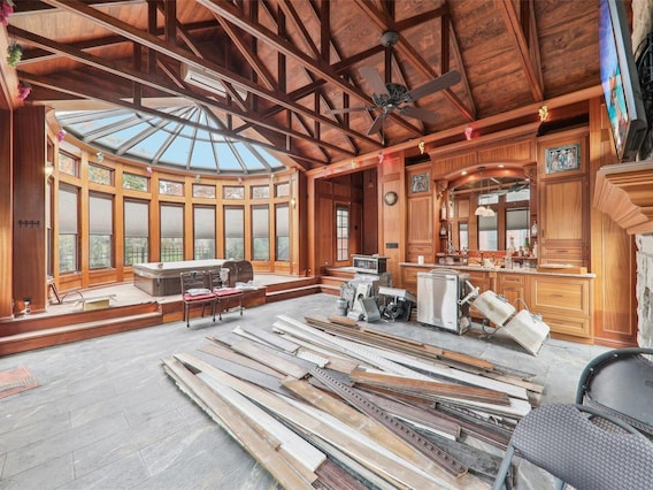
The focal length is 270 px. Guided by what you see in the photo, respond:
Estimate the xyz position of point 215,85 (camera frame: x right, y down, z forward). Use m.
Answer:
(-2.12, -3.06, 5.22)

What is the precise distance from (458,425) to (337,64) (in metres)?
4.76

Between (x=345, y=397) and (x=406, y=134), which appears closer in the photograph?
(x=345, y=397)

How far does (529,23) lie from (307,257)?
6850mm

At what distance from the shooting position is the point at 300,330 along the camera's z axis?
14.0 feet

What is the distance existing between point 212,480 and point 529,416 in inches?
73.5

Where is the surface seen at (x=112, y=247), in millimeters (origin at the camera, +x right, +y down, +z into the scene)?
(-5677, 76, 7265)

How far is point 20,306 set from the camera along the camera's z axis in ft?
13.6

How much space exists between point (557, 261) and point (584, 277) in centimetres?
49

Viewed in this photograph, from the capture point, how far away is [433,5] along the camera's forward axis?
13.4 feet

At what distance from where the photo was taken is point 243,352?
3.48 meters

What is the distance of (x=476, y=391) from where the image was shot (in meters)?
2.44

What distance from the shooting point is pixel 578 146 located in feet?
13.7

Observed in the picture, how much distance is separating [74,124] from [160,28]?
11.8 feet

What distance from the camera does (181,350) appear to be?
3771mm

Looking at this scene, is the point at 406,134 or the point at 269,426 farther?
the point at 406,134

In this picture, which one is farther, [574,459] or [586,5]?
[586,5]

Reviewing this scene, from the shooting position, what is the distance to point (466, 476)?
1658mm

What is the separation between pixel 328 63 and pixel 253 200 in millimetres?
6163

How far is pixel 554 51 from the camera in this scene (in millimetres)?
3911

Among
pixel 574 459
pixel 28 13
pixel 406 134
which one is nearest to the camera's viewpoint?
pixel 574 459

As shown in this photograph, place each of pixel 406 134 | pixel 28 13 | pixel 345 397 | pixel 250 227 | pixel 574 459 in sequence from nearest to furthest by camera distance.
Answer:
1. pixel 574 459
2. pixel 345 397
3. pixel 28 13
4. pixel 406 134
5. pixel 250 227

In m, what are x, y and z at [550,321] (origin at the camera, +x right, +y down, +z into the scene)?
(3.56, 1.21, 4.17)
